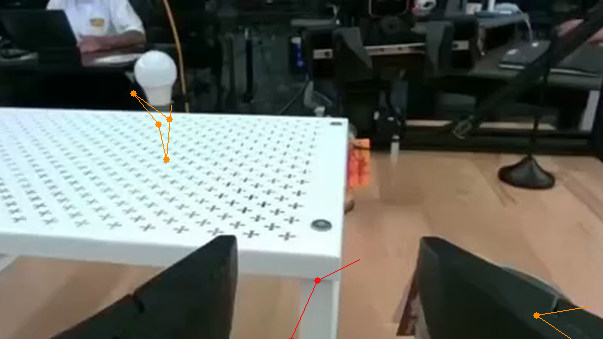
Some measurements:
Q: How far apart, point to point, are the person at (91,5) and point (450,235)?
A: 105.6 in
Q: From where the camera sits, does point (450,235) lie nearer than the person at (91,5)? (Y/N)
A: Y
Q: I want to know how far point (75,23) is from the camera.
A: 101.1 in
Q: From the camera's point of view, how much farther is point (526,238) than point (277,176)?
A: 8.4 in
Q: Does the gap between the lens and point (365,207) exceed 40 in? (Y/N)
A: N
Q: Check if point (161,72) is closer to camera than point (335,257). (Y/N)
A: N
